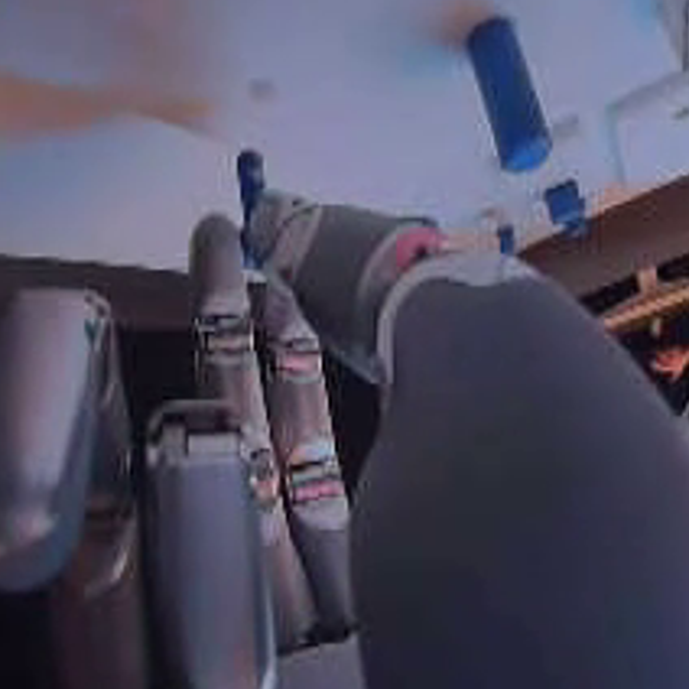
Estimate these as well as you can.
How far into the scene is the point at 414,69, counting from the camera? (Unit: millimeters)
Estimated at 145 mm.

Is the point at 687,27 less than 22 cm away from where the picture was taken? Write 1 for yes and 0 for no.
1

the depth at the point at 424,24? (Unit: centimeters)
12.7 cm, roughly.

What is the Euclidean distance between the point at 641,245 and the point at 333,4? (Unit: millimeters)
~510 mm

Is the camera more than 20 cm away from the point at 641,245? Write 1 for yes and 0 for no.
1

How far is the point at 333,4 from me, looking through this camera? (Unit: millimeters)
114 mm or so.

